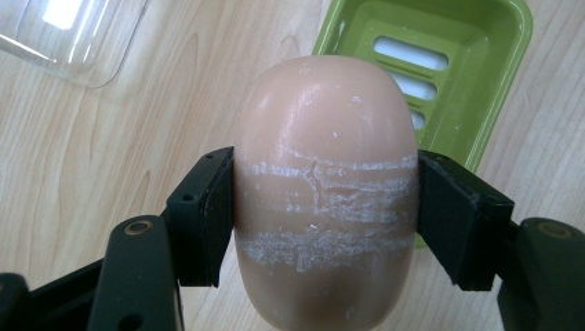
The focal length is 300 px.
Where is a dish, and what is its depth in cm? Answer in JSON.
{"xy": [440, 62], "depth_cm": 15.7}
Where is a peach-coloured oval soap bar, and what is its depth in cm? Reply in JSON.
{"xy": [329, 186], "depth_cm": 7.4}
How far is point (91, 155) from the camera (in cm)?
20.6
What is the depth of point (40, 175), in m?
0.213
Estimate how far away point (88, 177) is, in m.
0.206
